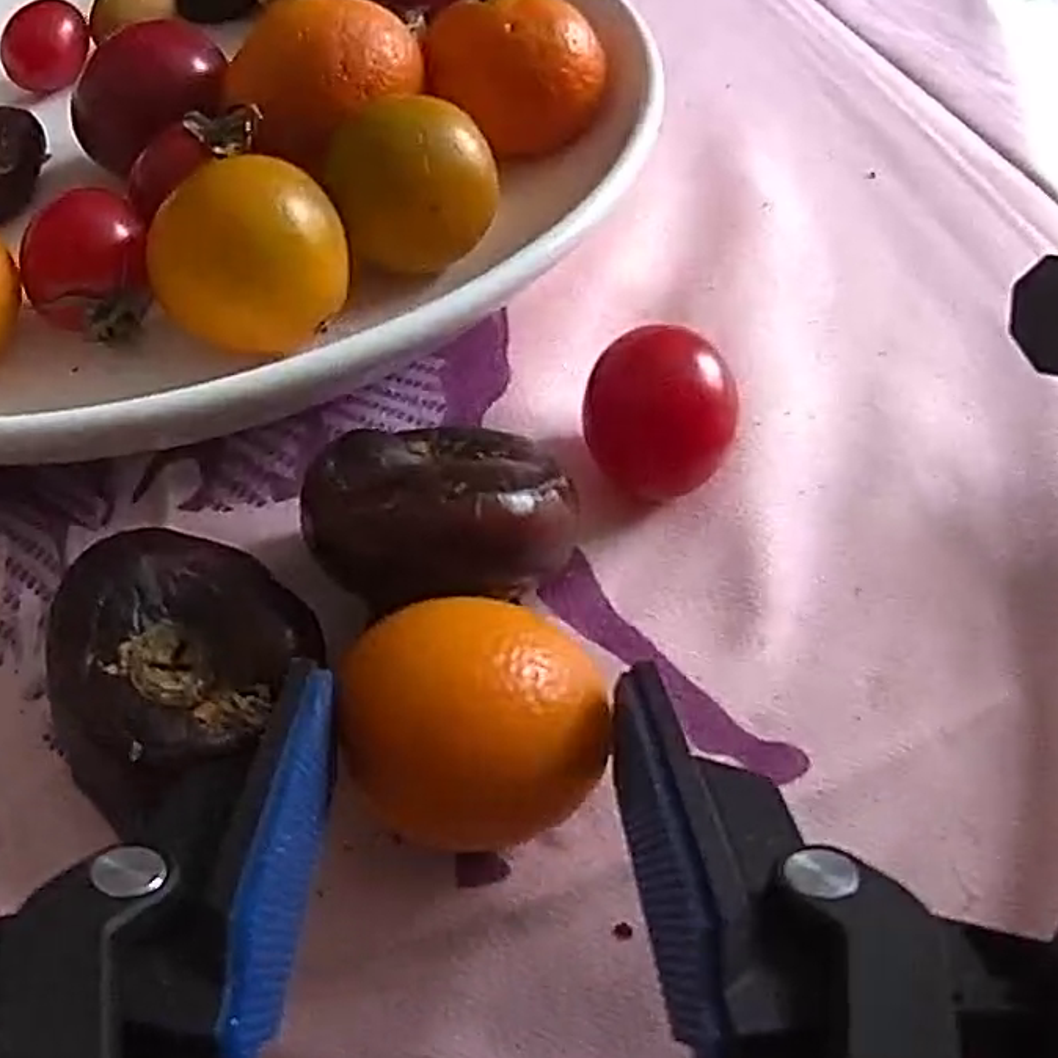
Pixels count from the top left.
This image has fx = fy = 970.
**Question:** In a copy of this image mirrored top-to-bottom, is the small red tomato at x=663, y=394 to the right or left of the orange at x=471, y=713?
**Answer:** right

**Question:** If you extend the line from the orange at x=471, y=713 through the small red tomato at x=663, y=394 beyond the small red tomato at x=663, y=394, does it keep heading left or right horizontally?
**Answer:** right

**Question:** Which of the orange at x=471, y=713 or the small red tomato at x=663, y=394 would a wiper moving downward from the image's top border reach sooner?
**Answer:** the small red tomato

